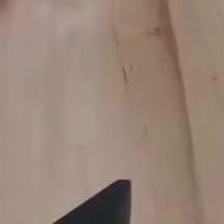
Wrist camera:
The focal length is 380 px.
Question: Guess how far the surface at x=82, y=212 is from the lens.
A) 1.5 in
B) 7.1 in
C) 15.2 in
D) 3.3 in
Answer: D

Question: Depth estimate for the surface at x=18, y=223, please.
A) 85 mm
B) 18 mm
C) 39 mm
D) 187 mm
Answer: D

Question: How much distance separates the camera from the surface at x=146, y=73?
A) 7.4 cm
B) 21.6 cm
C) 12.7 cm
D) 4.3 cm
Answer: B

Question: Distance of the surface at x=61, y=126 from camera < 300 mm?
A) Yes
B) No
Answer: A

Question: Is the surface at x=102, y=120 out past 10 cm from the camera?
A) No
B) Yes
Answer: B

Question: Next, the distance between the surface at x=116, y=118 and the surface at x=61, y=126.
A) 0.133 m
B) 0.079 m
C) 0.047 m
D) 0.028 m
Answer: D

